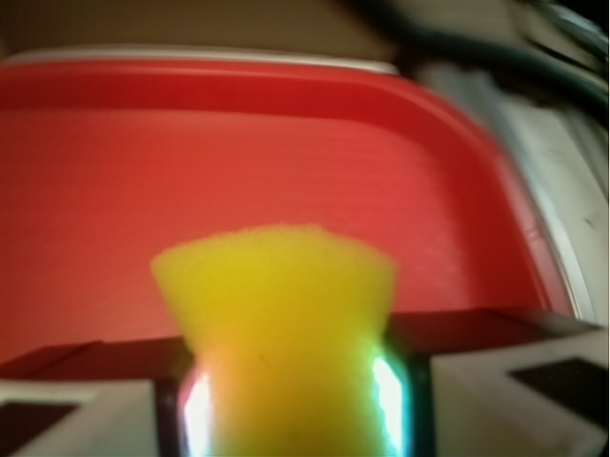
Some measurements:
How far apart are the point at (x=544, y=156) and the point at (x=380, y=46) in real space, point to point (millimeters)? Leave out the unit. 110
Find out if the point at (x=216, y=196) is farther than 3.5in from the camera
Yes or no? Yes
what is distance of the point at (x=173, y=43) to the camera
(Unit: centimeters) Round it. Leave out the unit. 16
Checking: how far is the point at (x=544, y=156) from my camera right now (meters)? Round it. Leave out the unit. 0.17
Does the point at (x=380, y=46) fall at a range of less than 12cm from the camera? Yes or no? No
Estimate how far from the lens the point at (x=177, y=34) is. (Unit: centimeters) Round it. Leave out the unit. 15
